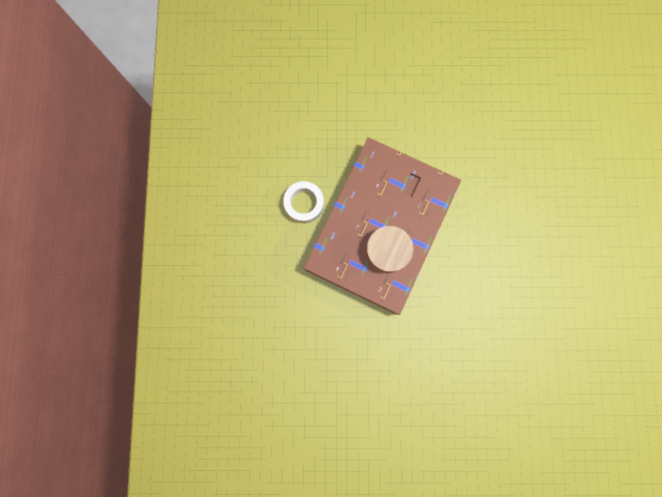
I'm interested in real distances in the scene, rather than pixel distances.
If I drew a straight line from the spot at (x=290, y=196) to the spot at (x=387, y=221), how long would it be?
12 cm

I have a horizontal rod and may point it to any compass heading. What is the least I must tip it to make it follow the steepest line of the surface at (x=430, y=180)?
0°

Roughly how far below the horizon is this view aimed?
82°

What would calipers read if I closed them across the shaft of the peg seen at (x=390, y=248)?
5 cm

